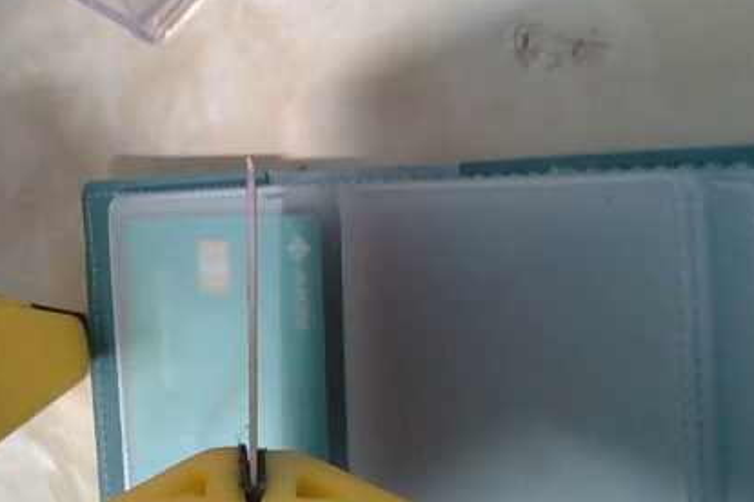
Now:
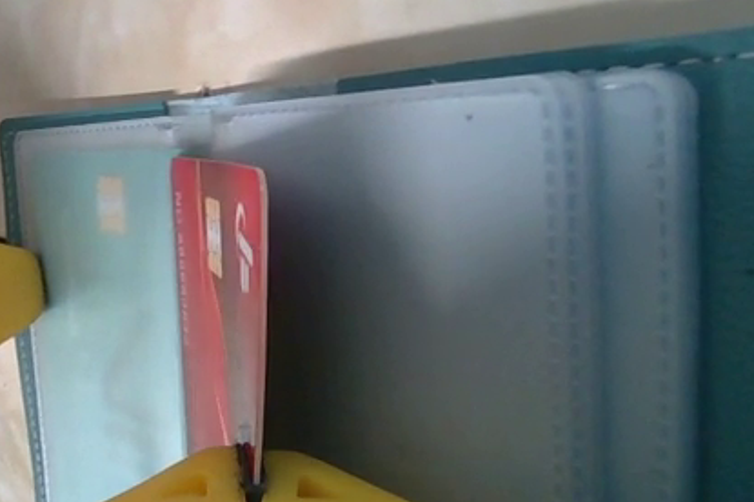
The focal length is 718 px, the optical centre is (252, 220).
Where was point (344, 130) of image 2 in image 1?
[443, 207]
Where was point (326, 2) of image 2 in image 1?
[418, 103]
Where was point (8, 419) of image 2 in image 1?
[69, 465]
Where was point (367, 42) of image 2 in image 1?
[457, 137]
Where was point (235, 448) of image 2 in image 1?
on the gripper
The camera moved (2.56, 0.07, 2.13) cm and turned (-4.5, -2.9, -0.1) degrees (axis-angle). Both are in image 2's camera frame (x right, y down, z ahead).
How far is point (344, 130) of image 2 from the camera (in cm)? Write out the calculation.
Match in image 1: (443, 207)
Lens distortion: small
Corrected for the turn = (443, 207) rotated by (4.5, 2.9, 0.1) degrees = (484, 150)
Disparity in x = 484 - 344 = 140 px
Pixels from centre = 484 - 252 = 232 px
Depth = (focal length * move right - pixels from centre * move ahead) / disparity = (718 * 2.56 - 232 * 2.13) / 140 = (1838.08 - 494.16) / 140 = 1343.92 / 140 = 9.6 cm
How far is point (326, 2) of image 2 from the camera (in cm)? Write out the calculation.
Match in image 1: (418, 103)
Lens distortion: small
Corrected for the turn = (418, 103) rotated by (4.5, 2.9, 0.1) degrees = (460, 43)
Disparity in x = 460 - 326 = 134 px
Pixels from centre = 460 - 252 = 208 px
Depth = (focal length * move right - pixels from centre * move ahead) / disparity = (718 * 2.56 - 208 * 2.13) / 134 = (1838.08 - 443.04) / 134 = 1395.04 / 134 = 10.4 cm
